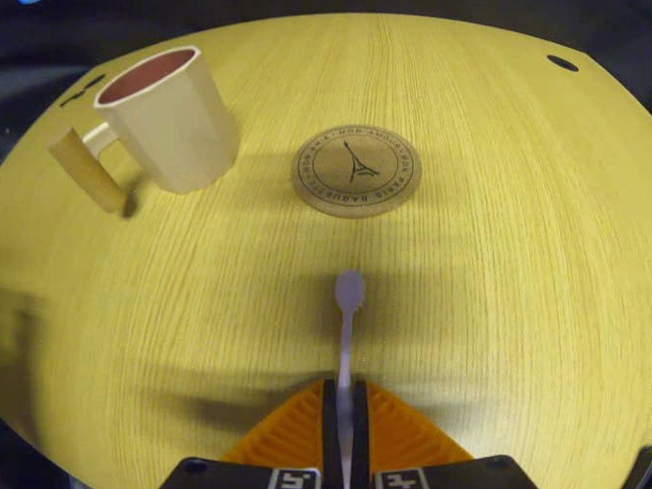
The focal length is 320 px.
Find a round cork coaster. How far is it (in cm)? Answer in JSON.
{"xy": [354, 163], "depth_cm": 22.2}
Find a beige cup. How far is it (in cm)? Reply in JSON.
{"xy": [159, 107], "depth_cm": 14.9}
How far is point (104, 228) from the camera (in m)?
0.223
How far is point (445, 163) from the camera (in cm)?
22.4
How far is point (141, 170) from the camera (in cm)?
25.1
